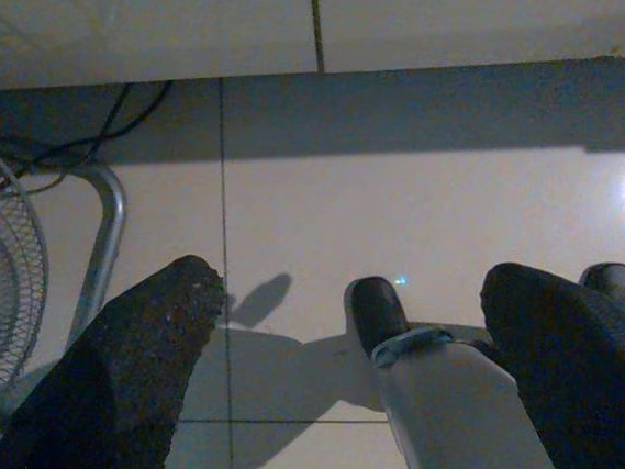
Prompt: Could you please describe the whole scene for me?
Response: The view looks down on a pale tiled floor, with two dark gripper fingers reaching in from the lower corners and a light-coloured, dark-tipped object between them. On the left there is a round wire mesh guard, a curved metal tube and some dark cables. A band of shadow runs across the floor near the top, below a pale tiled surface.

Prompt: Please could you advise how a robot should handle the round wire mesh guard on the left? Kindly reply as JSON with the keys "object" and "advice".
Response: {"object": "round wire mesh guard", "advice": "Keep the gripper fingers out of the gaps in the mesh, avoid pressing on the thin wires, and stay clear of the nearby cables."}

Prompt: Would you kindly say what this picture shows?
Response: It shows a gripper's dark fingers above a pale tiled floor, with a wire mesh guard, a metal tube and dark cables off to the left.

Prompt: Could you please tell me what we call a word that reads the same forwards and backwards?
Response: A palindrome

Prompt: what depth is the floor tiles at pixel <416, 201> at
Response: 62.2 centimeters.

